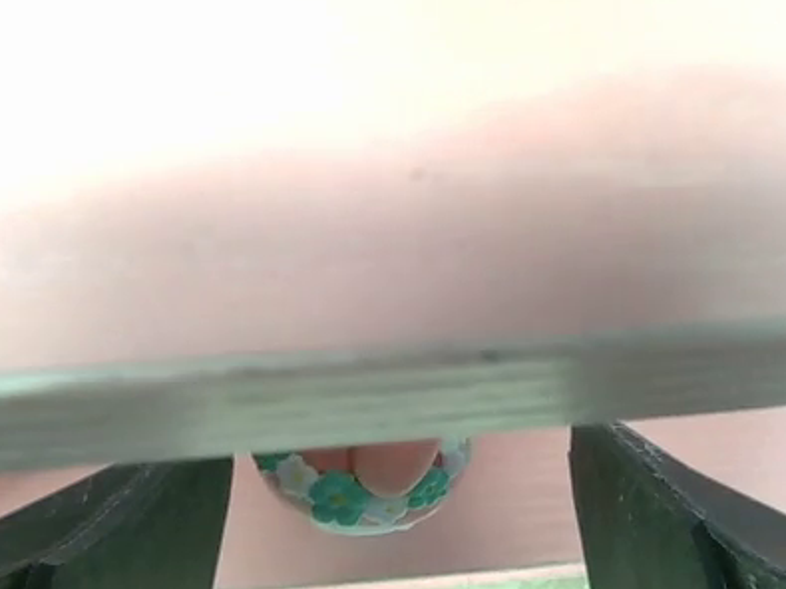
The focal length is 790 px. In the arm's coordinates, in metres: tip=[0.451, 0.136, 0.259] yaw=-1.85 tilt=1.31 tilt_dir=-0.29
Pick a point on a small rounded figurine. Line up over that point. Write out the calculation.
Small rounded figurine: at (371, 488)
Going straight down, the gripper lands at: (381, 580)
Gap right in the picture ≈ -0.004 m
Gap up in the picture ≈ -0.014 m, after correcting for the viewing angle (in raw pixels, the point is above the landing spot)
Picture right, in the arm's axes = (cos(yaw), sin(yaw)) = (cos(-1.85), sin(-1.85)) = (-0.276, -0.961)
Picture up, in the arm's axes = (-sin(yaw), cos(yaw)) = (0.961, -0.276)
Move = gap right · picture right + gap up · picture up = -0.004 · (-0.276, -0.961) + (-0.014) · (0.961, -0.276) = (-0.012, 0.008) m
New position = tip + move = (0.451, 0.136) + (-0.012, 0.008) = (0.439, 0.144) m
Distance to move = √((-0.012)² + 0.008²) = 0.014 m
Lined up to begin with (within 0.02 m)? 0.014 < 0.02, so yes
